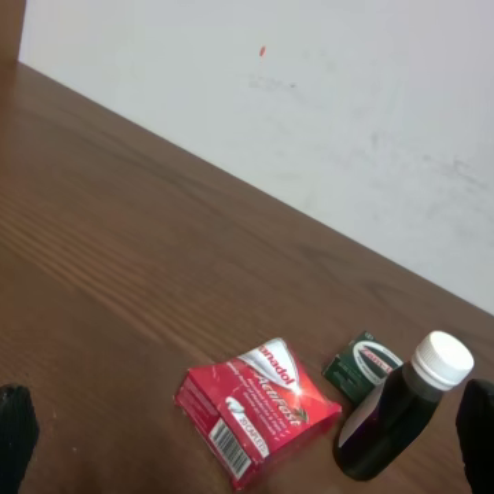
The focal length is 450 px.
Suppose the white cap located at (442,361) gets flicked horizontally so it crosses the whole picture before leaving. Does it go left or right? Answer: Left
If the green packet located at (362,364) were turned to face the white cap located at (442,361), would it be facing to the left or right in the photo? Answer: Right
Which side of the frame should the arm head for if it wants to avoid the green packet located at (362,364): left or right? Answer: Left
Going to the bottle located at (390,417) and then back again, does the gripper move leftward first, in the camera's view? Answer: No
